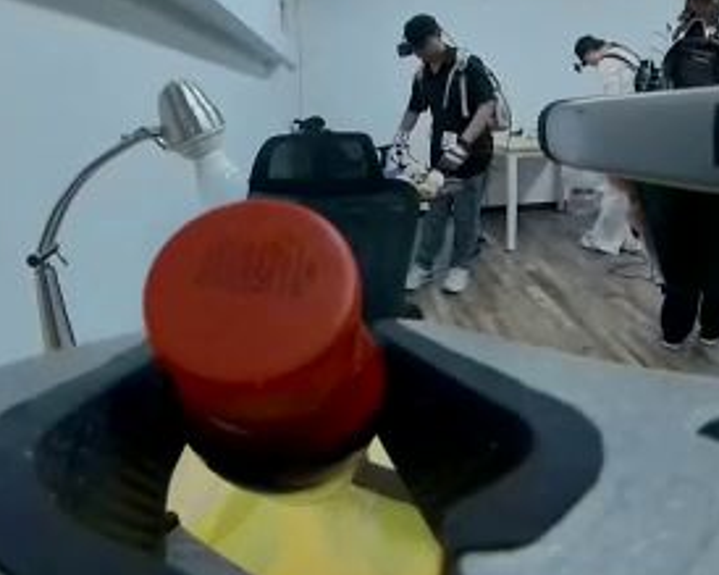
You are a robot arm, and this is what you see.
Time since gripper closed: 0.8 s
the depth at the point located at (263, 316)?
Answer: 0.08 m.
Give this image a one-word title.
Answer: Grasp
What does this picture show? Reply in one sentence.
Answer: A red cap on a yellow object is held up close between dark gripper jaws, with a metal lamp, an office chair and several people in a room behind it.
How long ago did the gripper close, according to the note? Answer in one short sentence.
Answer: The gripper closed 0.8 s ago.
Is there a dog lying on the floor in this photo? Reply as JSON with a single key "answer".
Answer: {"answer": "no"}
